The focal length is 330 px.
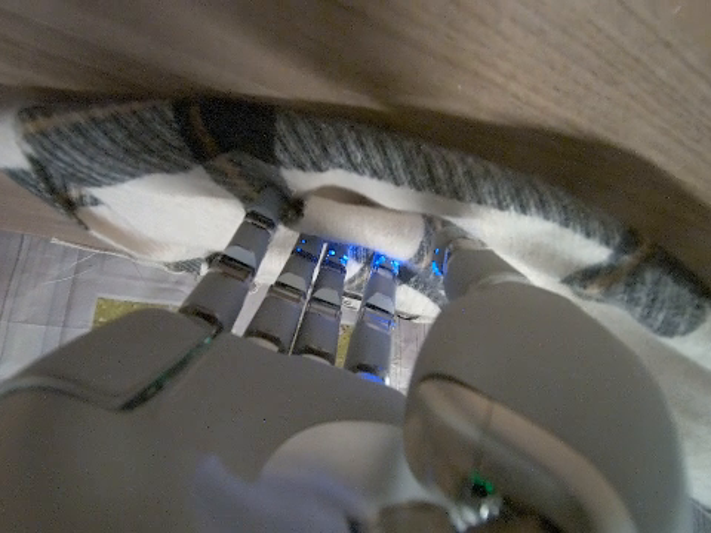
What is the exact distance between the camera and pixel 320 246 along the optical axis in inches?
5.52

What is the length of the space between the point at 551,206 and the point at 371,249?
0.222 ft

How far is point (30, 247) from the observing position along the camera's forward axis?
13.61 inches

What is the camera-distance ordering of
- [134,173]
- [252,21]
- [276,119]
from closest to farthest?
[252,21], [276,119], [134,173]

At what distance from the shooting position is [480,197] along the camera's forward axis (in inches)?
4.68

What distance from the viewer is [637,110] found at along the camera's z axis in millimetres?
109

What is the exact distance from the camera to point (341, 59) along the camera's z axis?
0.328ft

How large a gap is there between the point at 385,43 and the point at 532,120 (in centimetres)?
5.8

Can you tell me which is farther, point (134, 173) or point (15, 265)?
point (15, 265)

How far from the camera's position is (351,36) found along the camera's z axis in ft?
0.303

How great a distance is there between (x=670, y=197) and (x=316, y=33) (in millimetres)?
165

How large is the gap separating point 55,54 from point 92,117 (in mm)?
19

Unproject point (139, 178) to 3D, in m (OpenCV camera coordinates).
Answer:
(-0.092, -0.034, 0.138)

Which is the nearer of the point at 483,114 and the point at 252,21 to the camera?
the point at 252,21

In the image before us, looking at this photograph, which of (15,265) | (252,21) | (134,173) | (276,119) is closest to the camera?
(252,21)

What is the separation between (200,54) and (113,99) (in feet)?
0.145

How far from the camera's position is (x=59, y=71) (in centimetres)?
11.5

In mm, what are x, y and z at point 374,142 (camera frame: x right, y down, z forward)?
(6, -39, 115)

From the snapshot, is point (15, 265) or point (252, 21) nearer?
point (252, 21)

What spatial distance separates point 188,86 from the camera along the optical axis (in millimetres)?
114

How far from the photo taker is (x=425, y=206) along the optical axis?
12.3cm

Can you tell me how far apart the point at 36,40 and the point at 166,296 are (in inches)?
13.37

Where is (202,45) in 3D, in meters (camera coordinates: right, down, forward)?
(-0.046, -0.061, 0.099)
